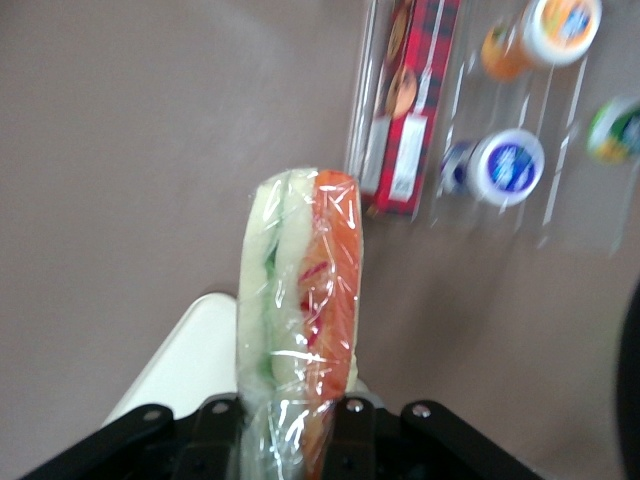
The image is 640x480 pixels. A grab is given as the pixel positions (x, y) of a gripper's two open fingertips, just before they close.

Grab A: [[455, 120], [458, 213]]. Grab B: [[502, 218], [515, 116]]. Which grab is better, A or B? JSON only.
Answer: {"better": "B", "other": "slips"}

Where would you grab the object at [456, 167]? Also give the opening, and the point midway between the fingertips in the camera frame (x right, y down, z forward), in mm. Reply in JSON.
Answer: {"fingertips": [[489, 213], [494, 121]], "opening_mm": 78, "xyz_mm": [144, -63, 330]}

